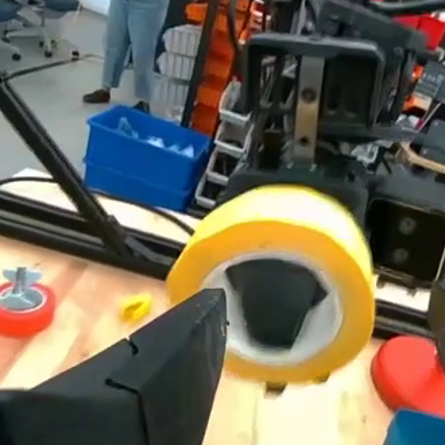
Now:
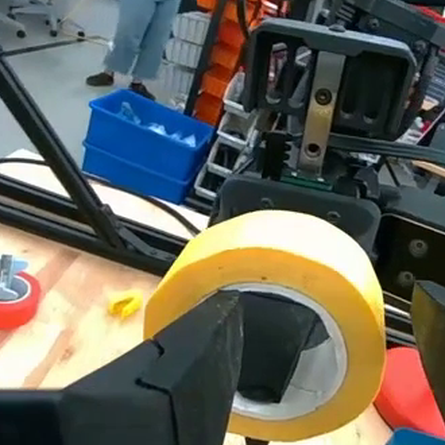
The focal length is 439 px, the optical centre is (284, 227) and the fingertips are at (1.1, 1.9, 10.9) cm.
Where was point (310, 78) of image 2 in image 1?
[296, 81]
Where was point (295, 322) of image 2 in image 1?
[297, 283]
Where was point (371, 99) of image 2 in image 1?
[351, 95]
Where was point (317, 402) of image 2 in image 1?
[319, 349]
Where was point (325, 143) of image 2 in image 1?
[314, 136]
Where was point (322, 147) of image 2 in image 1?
[312, 140]
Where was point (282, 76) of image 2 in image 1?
[273, 86]
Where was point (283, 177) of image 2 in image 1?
[280, 170]
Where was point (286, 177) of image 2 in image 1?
[282, 170]
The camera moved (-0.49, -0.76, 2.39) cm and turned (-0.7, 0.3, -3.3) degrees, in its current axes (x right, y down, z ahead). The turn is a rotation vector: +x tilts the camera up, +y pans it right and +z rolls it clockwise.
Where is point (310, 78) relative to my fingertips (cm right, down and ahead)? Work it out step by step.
In image 1: (296, 81)
Lens distortion: small
Corrected for the turn = (296, 81) rotated by (0.7, -0.3, 3.3) degrees = (302, 76)
Shift in x = 302 - 310 = -8 px, too small to triangulate
Depth: about 15.7 cm
Right of the camera = (x - centre x) * depth / focal length = (310 - 284) * 15.7 / 439 = 0.9 cm
Down from the camera = (y - centre y) * depth / focal length = (78 - 227) * 15.7 / 439 = -5.3 cm
From the fingertips = (right, down, depth) - fingertips = (0.9, -5.3, 15.7) - (1.1, 1.9, 10.9) = (-0.2, -7.2, 4.8) cm
Between the fingers? no
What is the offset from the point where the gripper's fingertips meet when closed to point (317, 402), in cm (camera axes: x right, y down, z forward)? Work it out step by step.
In image 1: (319, 349)
Lens distortion: small
Corrected for the turn = (319, 349) rotated by (0.7, -0.3, 3.3) degrees = (310, 345)
Shift in y = 345 - 402 = -57 px
Pixels from centre = 345 - 227 = 118 px
Depth = (focal length * move down - pixels from centre * move ahead) / shift = (439 * (-0.76) - 118 * 2.39) / (-57) = (-333.64 - 282.02) / (-57) = -615.66 / (-57) = 10.8 cm
Right of the camera = (x - centre x) * depth / focal length = (317 - 284) * 10.8 / 439 = 0.8 cm
Down from the camera = (y - centre y) * depth / focal length = (402 - 227) * 10.8 / 439 = 4.3 cm
From the fingertips = (right, down, depth) - fingertips = (0.8, 4.3, 10.8) - (1.1, 1.9, 10.9) = (-0.3, 2.4, -0.1) cm
Between the fingers? no
